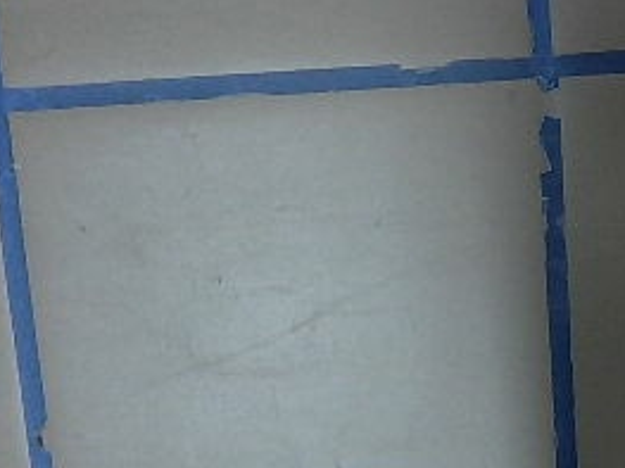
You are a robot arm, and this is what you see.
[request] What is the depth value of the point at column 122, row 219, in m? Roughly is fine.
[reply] I'd say 0.51m.
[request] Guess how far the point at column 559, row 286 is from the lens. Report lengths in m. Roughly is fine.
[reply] Around 0.49m.
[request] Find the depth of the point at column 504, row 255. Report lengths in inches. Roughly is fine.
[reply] That's 19in.
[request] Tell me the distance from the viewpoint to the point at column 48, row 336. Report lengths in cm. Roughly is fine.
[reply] 52cm, roughly.
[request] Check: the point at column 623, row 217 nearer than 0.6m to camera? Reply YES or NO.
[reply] YES
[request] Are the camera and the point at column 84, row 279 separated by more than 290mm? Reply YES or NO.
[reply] YES
